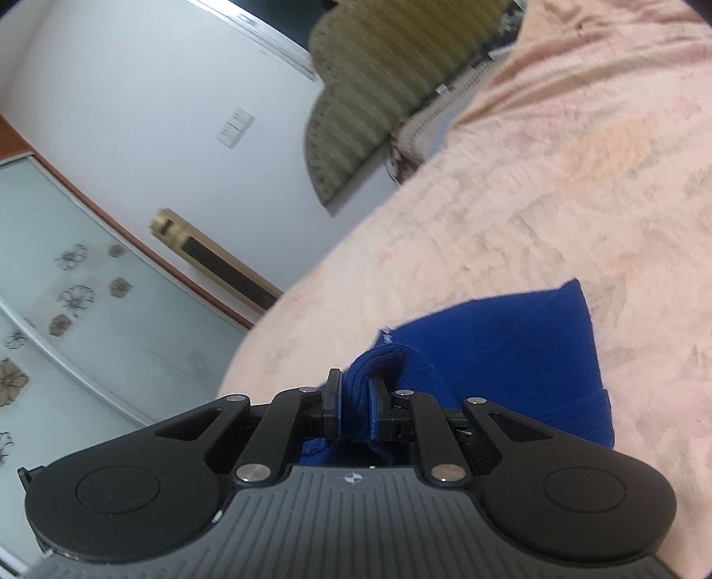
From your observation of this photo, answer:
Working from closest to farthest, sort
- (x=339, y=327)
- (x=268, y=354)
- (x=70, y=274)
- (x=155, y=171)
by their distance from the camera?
(x=339, y=327), (x=268, y=354), (x=70, y=274), (x=155, y=171)

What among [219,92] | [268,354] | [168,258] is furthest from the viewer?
[168,258]

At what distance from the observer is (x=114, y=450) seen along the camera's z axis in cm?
5.2

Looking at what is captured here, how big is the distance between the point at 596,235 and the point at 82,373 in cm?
131.7

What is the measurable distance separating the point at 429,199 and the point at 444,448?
1.422 feet

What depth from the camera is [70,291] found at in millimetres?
982

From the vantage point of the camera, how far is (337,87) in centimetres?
114.5

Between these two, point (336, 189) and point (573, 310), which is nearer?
point (573, 310)

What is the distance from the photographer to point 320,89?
3.901 ft

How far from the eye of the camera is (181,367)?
4.023ft

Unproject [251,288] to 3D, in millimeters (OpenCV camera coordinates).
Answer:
(-418, -40, 1338)

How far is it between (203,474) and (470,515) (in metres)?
0.05

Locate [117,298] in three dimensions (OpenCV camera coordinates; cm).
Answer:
(-101.2, -0.1, 117.4)

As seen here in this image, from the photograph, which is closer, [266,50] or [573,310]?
[573,310]

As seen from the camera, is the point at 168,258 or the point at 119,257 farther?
the point at 168,258

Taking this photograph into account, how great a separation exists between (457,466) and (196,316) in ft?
5.35

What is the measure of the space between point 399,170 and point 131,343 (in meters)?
1.26

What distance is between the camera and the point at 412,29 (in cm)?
100.8

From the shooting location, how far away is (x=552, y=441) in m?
0.06

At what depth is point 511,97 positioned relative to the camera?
0.39 m

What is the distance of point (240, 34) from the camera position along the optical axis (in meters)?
1.04

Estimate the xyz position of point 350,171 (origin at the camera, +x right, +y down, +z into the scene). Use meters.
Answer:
(-0.006, -0.530, 1.324)

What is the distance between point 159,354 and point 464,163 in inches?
50.37
